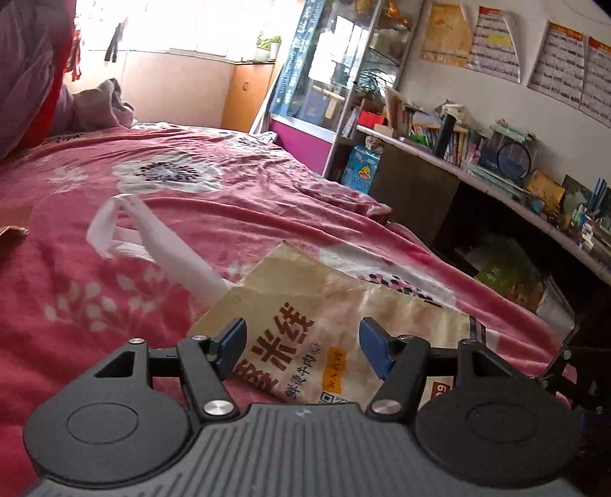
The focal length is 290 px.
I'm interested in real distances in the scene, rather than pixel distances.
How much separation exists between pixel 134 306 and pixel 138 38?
3.449 meters

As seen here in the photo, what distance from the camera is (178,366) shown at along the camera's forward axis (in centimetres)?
9.5

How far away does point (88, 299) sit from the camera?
0.577ft

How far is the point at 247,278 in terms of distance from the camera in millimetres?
245

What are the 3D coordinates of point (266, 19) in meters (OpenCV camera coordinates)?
(-0.431, -2.784, 2.523)

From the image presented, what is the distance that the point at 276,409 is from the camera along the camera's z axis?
6.0 cm

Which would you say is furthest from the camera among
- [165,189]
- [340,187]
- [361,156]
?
[361,156]

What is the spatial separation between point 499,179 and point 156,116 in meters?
3.283

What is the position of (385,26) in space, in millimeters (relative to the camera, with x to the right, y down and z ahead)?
(534, -1462, 1343)

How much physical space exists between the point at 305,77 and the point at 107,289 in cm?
211.0

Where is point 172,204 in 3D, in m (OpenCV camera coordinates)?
(-0.175, -0.067, 0.353)

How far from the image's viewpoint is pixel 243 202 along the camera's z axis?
413mm

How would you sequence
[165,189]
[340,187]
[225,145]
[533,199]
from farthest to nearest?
[533,199], [225,145], [340,187], [165,189]

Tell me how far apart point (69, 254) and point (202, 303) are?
146 millimetres

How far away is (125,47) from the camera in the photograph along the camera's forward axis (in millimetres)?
1946

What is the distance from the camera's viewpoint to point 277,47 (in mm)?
2206

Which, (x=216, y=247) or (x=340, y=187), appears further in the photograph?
(x=340, y=187)

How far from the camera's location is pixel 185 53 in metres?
2.488

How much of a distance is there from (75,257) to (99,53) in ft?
10.385

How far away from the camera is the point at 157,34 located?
2.148 metres

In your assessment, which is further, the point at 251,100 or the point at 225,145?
the point at 251,100

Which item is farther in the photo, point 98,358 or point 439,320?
point 439,320

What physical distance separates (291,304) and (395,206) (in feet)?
3.312
